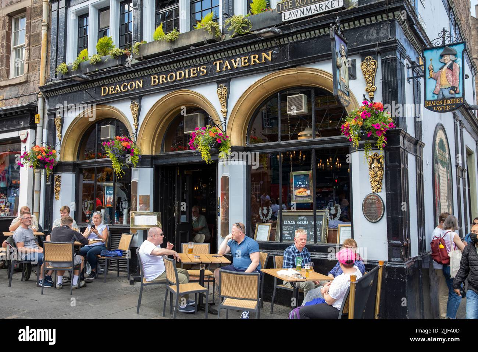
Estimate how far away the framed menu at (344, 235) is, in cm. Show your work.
Opposite edges: (341, 224), (341, 244)
Physical span ≈ 38.4 cm
Span in the image = 244 - 224 = 20 px
Focal length ≈ 400 px
Depth = focal length × physical span / span in the image = 400 × 38.4 / 20 = 768.0 cm
